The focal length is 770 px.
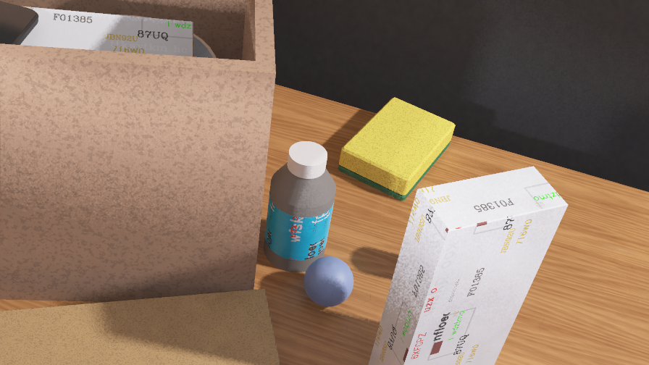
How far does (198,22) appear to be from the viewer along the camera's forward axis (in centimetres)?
76.0

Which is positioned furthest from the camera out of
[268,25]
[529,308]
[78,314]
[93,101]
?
[529,308]

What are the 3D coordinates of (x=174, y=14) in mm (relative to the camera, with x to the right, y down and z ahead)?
(-147, -165, 753)

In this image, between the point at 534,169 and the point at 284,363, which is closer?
the point at 534,169

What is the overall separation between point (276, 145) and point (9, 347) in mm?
326

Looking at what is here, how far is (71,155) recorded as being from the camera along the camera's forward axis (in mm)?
495

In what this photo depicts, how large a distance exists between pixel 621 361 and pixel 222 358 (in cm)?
31.9

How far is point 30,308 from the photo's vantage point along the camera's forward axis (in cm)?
55.4

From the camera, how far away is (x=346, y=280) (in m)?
0.598

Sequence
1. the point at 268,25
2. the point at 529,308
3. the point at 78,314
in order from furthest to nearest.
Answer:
the point at 529,308, the point at 78,314, the point at 268,25

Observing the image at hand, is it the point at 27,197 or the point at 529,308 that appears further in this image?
the point at 529,308

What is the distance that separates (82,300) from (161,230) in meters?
0.101

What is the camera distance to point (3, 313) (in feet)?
1.798

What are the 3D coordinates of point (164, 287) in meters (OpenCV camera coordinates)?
(-0.123, 0.080, 0.587)

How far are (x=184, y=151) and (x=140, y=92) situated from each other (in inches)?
2.06

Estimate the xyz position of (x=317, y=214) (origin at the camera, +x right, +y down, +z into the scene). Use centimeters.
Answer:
(-0.5, 2.5, 60.1)

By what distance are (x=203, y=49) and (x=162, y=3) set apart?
77mm

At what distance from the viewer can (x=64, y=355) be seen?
528mm

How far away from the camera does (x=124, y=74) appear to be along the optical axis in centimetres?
45.8

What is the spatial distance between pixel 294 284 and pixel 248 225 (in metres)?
0.102

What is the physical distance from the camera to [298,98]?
829 mm

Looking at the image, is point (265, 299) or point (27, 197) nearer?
point (27, 197)

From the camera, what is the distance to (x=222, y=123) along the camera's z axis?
1.598ft
